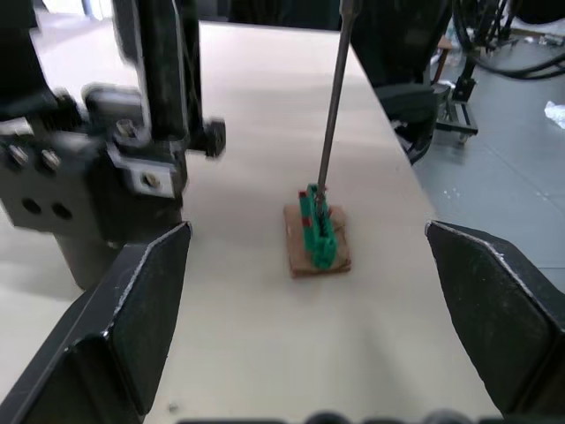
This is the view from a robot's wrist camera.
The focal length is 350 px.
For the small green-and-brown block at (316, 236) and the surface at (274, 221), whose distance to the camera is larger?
the surface at (274, 221)

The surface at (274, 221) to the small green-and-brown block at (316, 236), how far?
39 mm

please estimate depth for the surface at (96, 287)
65 mm

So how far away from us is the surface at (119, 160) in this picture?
103 mm

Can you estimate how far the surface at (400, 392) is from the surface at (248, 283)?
68 mm

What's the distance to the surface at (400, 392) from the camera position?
109 mm

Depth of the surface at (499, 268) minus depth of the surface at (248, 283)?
-75 mm

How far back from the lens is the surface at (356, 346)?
122 mm

